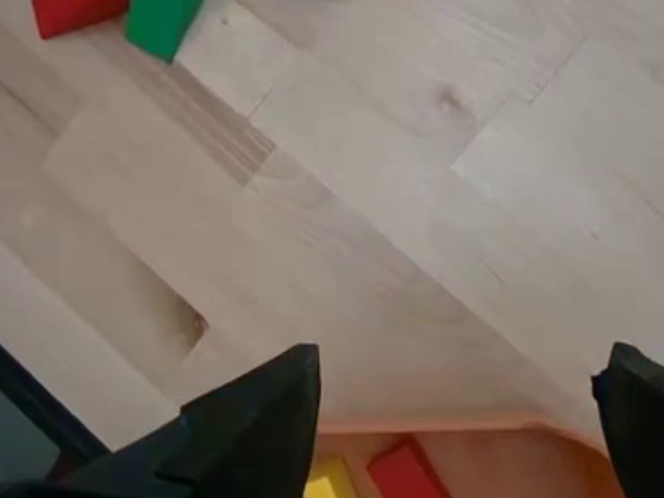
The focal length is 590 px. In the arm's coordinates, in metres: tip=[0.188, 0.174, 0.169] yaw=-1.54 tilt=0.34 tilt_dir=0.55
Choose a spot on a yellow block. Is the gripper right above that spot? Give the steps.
Yellow block: at (331, 497)
Spot straight below the gripper: (494, 278)
Gap right in the picture ≈ -0.072 m
Gap up in the picture ≈ -0.101 m
Picture right, in the arm's axes = (cos(yaw), sin(yaw)) = (cos(-1.54), sin(-1.54)) = (0.031, -1.000)
Picture up, in the arm's axes = (-sin(yaw), cos(yaw)) = (1.000, 0.031)
Move = gap right × picture right + gap up × picture up = -0.072 × (0.031, -1.000) + (-0.101) × (1.000, 0.031) = (-0.103, 0.069) m
New position = tip + move = (0.188, 0.174) + (-0.103, 0.069) = (0.085, 0.243) m
Distance to move = √((-0.103)² + 0.069²) = 0.124 m
Lined up (within 0.02 m)? 0.124 ≥ 0.02, so no
